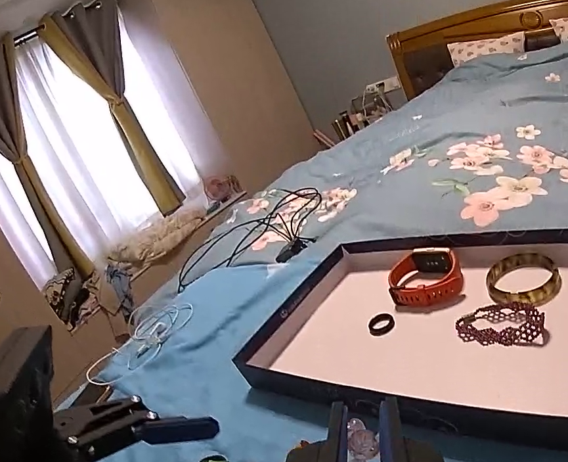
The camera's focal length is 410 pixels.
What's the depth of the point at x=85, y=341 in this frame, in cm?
About 197.5 cm

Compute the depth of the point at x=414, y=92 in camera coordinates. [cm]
About 231.6 cm

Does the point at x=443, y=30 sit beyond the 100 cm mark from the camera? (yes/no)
Yes

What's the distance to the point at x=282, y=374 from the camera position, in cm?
About 28.5 cm

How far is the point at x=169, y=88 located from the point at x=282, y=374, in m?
About 2.779 m

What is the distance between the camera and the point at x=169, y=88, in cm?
About 268.2 cm

